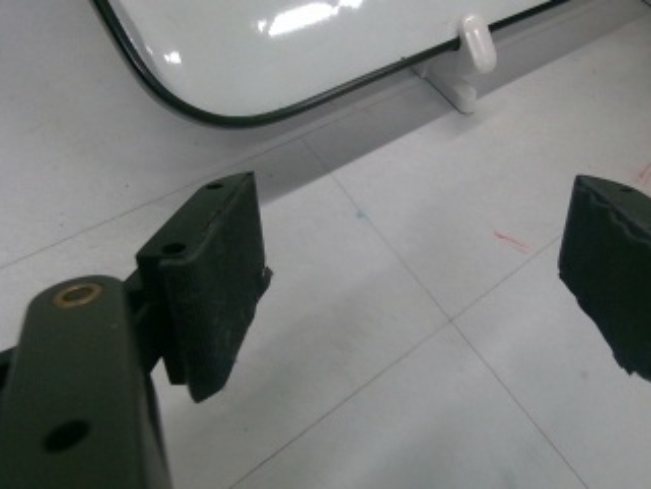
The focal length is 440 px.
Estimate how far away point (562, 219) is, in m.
0.18
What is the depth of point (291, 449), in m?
0.12
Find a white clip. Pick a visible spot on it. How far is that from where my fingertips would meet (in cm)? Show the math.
Where the fingertips would meet: at (406, 225), depth ≈ 10.8 cm
White clip: at (448, 72), depth ≈ 18.9 cm
Forward = object depth − fingertip depth = 18.9 − 10.8 = 8.1 cm
Right of the fingertips ≈ 2.2 cm
Down from the fingertips ≈ -6.9 cm
Straight-line distance = √(forward² + right² + down²) = √(8.1² + 2.2² + (-6.9)²) = 10.9 cm
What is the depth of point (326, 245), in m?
0.15
